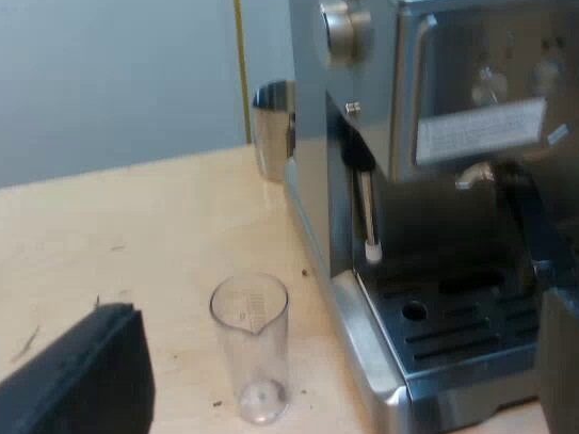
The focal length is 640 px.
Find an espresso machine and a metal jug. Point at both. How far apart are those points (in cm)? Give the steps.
Espresso machine: pixel (457, 193), depth ~ 49.3 cm
Metal jug: pixel (271, 124), depth ~ 66.8 cm
Gap in the image plane ~ 17.4 cm
Depth gap = 66.8 - 49.3 = 17.5 cm
Distance = sqrt(gap in the image plane**2 + depth gap**2) = sqrt(17.4**2 + 17.5**2) = 24.7 cm
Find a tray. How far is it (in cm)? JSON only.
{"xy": [479, 321], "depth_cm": 47.3}
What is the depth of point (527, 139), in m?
0.340
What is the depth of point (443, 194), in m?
0.489
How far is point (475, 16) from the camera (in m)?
0.285
